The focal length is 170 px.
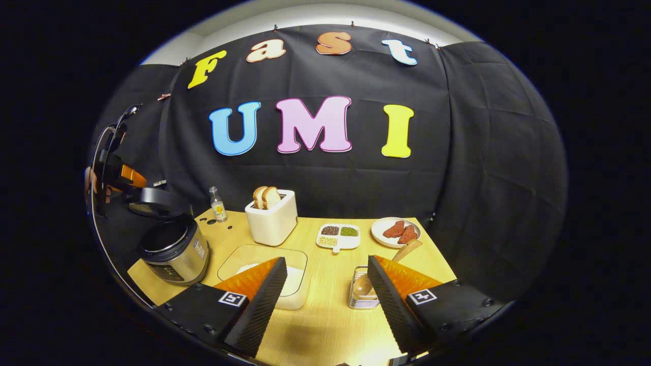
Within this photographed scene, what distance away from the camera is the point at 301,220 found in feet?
2.390

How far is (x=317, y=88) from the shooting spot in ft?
2.082

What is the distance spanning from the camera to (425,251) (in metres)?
0.437

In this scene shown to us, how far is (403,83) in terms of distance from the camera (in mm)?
620

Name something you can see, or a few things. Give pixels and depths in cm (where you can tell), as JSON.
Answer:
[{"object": "wooden spoon", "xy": [402, 251], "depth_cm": 26.5}, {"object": "steel rice cooker", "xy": [175, 249]}, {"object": "wire chopstick holder", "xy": [361, 299]}, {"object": "white toaster", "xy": [272, 221], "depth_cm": 50.0}, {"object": "clear rice box", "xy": [293, 281]}, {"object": "small bottle", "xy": [217, 204], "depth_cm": 62.6}]

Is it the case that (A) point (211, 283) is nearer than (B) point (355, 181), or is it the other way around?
(A) point (211, 283)

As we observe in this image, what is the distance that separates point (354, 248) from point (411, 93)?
2.896ft

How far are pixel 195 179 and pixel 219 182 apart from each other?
19.6 centimetres

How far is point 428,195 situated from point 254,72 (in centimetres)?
124.9

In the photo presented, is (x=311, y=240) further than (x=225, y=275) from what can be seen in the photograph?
Yes

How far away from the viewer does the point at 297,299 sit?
26.0 centimetres

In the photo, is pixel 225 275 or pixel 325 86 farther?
pixel 325 86

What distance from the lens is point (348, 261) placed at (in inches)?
17.92

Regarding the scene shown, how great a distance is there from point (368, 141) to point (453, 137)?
527 mm

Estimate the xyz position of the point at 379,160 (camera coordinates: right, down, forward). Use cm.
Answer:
(25.1, -14.7, 74.7)

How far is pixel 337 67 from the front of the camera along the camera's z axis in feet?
1.958

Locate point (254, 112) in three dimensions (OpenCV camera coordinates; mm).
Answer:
(-352, -415, 659)

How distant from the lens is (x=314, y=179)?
30.43 inches
